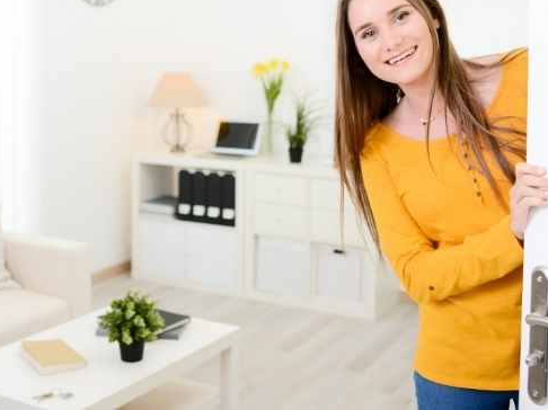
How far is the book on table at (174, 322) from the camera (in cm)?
308.2
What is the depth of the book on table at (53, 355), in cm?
274.4
